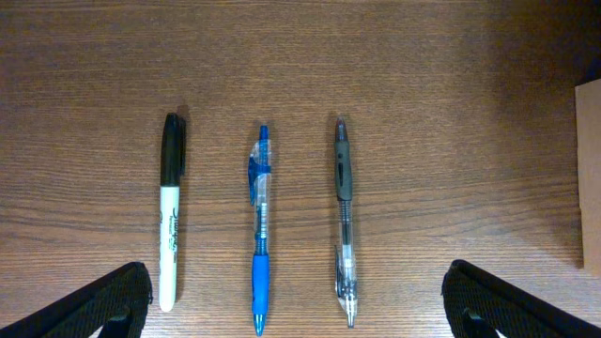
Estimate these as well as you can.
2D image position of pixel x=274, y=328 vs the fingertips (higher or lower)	lower
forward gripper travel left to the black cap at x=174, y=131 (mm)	127
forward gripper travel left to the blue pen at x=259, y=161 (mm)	119
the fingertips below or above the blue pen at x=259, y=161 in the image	below
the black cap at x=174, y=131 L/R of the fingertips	left
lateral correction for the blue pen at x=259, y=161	left
